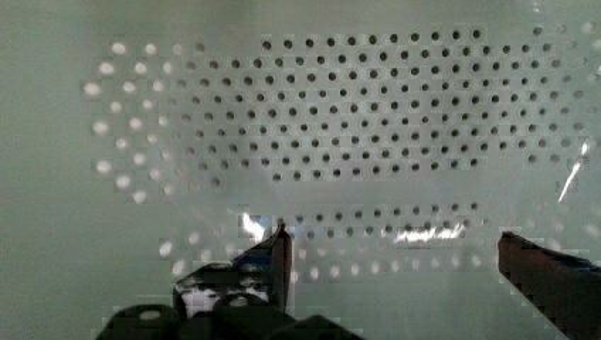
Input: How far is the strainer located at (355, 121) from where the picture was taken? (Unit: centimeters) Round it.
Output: 20cm.
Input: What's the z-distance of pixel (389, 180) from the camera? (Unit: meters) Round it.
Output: 0.21m.
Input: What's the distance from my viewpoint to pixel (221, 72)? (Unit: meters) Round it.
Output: 0.20m.
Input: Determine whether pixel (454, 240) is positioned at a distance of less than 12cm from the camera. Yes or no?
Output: No.
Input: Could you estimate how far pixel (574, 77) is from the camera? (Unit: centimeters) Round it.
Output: 20cm.
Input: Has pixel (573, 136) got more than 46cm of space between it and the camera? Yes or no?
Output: No.
